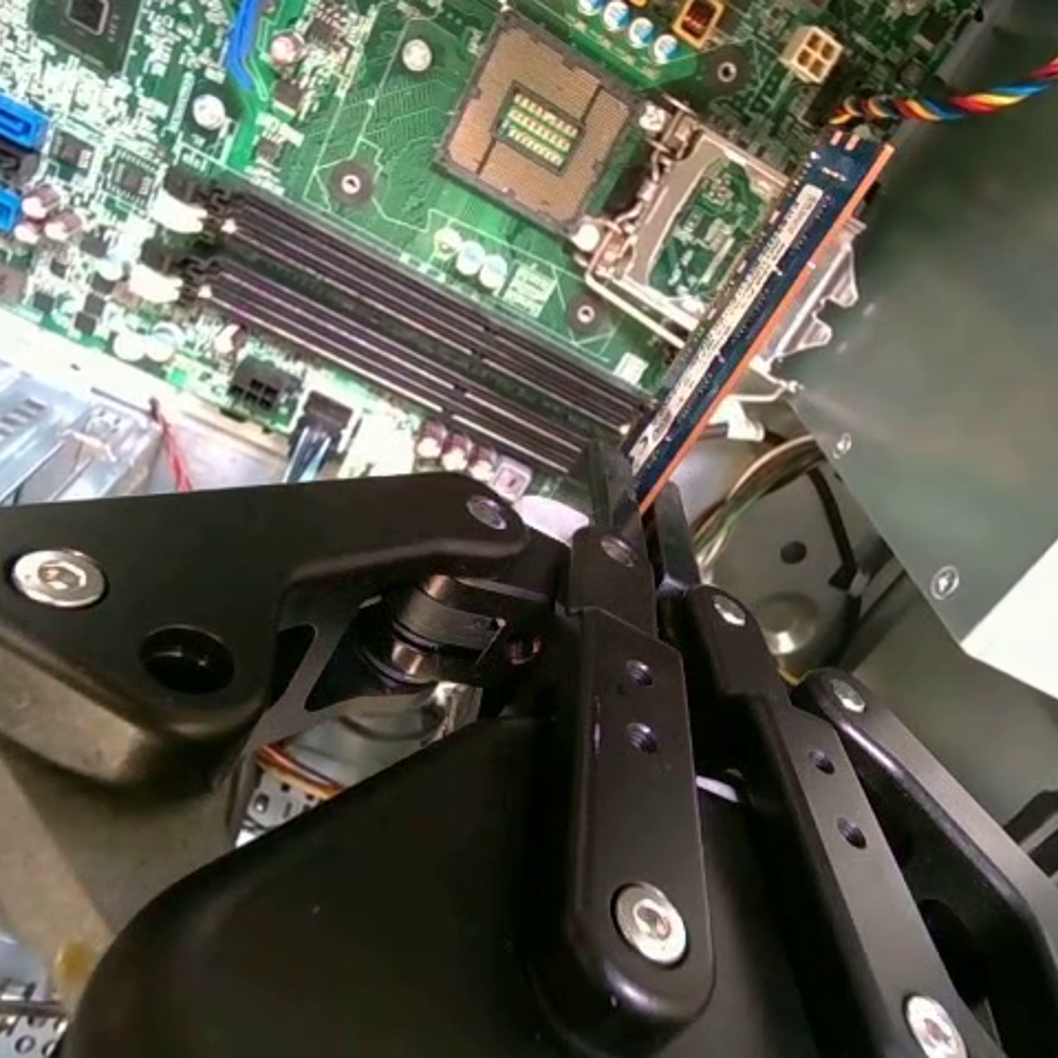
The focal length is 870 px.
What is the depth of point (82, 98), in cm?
22.3
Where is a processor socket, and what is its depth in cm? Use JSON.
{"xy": [532, 122], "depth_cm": 23.2}
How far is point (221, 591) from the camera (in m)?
0.073
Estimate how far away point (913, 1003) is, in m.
0.064
